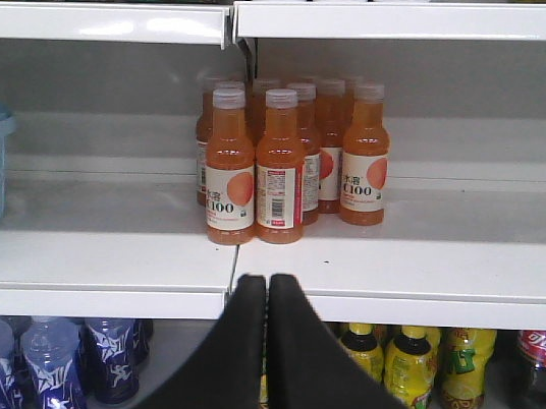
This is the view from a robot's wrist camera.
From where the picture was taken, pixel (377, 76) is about 80.9 cm away.
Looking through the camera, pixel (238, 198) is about 63.5 cm away.
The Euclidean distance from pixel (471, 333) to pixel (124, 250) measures 49.2 cm.
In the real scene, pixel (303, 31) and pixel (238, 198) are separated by 25.2 cm, point to point.
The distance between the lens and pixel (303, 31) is 44.3 cm.
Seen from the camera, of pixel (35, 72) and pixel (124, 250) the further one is pixel (35, 72).
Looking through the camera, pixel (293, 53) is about 80.0 cm away.
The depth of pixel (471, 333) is 72.9 cm.
